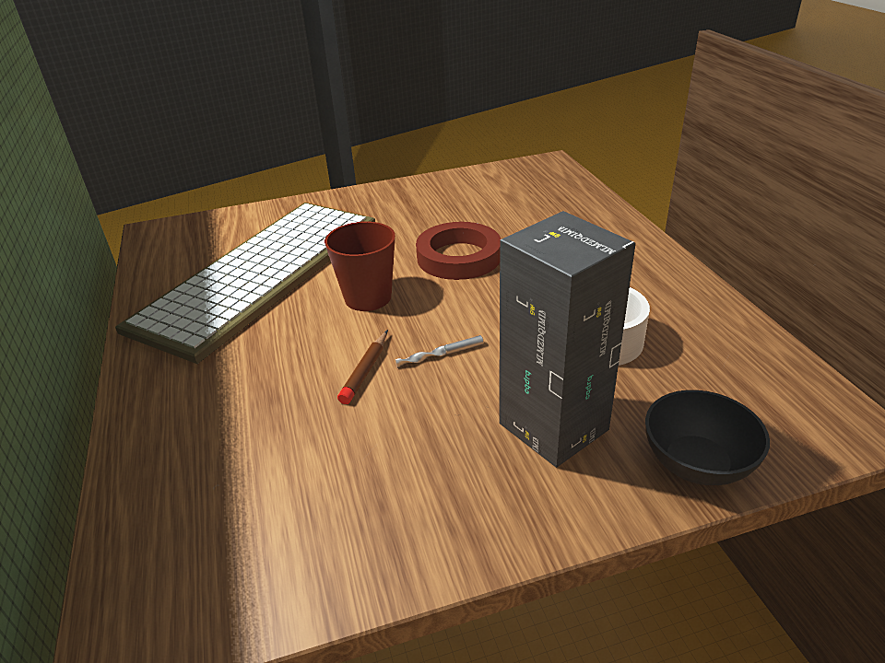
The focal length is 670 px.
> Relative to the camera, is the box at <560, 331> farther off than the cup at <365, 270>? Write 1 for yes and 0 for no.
0
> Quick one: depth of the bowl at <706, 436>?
Approx. 61.6 centimeters.
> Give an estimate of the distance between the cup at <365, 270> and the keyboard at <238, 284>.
Approx. 18.4 centimeters.
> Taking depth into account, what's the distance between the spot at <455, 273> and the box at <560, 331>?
Approx. 35.5 centimeters.
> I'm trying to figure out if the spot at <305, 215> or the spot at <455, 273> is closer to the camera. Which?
The spot at <455, 273>.
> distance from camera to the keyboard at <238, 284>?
Approx. 84.4 centimeters.
